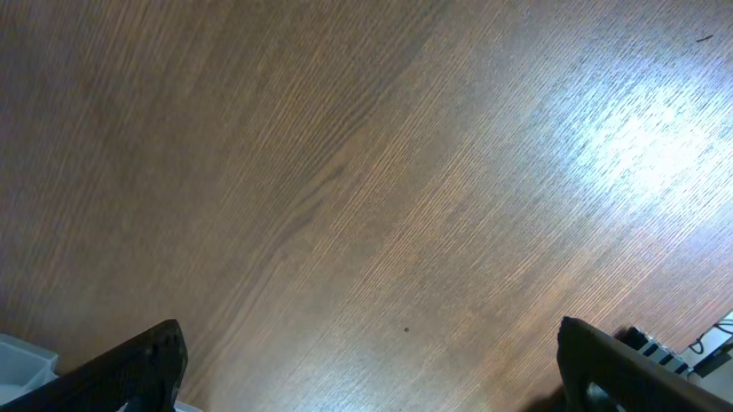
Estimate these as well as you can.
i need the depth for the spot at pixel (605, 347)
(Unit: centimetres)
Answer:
7.5
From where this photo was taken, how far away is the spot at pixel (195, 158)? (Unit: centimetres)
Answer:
30.8
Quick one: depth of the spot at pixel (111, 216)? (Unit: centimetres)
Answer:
32.7
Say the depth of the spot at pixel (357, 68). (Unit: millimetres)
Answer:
280
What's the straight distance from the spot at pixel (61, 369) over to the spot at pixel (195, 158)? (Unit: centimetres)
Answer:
28.7
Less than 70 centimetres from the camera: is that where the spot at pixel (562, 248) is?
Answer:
Yep.
